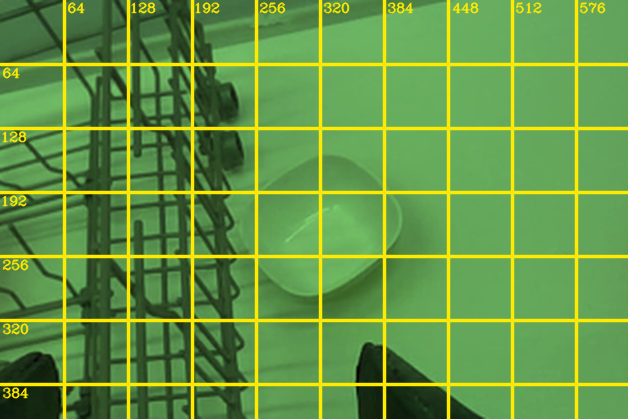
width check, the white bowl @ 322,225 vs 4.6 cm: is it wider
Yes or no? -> yes
